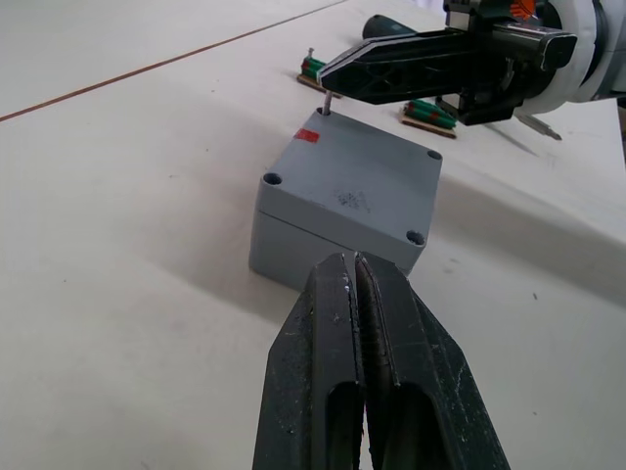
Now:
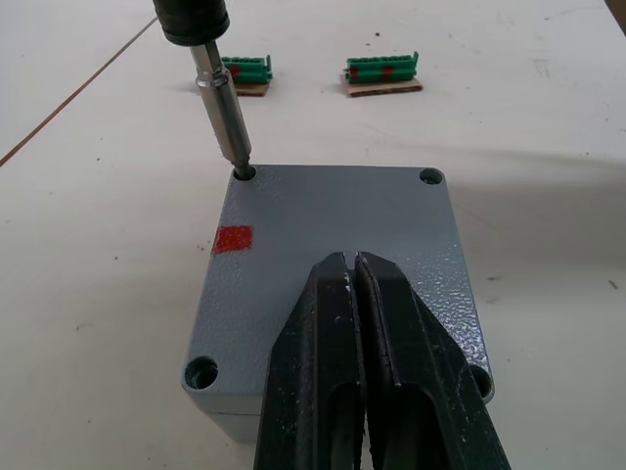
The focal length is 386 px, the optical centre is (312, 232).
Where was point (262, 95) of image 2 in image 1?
[338, 97]
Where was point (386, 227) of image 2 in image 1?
[398, 165]
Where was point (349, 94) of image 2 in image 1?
[401, 121]
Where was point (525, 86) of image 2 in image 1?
[533, 166]
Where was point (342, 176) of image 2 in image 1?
[382, 134]
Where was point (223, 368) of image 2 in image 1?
[285, 182]
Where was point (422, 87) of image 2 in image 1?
[456, 137]
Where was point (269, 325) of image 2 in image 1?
[315, 177]
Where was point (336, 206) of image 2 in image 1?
[373, 145]
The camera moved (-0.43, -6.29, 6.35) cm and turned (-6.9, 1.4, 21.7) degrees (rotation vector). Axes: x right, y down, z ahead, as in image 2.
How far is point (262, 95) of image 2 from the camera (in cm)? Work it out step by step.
In image 1: (338, 97)
Lens distortion: small
With the camera's turn undone = (338, 97) rotated by (6.9, -1.4, -21.7) degrees = (266, 45)
Parallax in y = 45 - 95 = -50 px
Pixels from centre = 45 - 232 = -187 px
Depth = (focal length * move down - pixels from centre * move ahead) / parallax = (386 * (-6.29) - (-187) * 6.35) / (-50) = (-2427.94 - (-1187.45)) / (-50) = -1240.49 / (-50) = 24.8 cm
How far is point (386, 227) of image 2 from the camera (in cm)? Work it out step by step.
In image 1: (398, 165)
Lens distortion: small
With the camera's turn undone = (398, 165) rotated by (6.9, -1.4, -21.7) degrees = (350, 91)
Parallax in y = 91 - 227 = -136 px
Pixels from centre = 91 - 232 = -141 px
Depth = (focal length * move down - pixels from centre * move ahead) / parallax = (386 * (-6.29) - (-141) * 6.35) / (-136) = (-2427.94 - (-895.35)) / (-136) = -1532.59 / (-136) = 11.3 cm
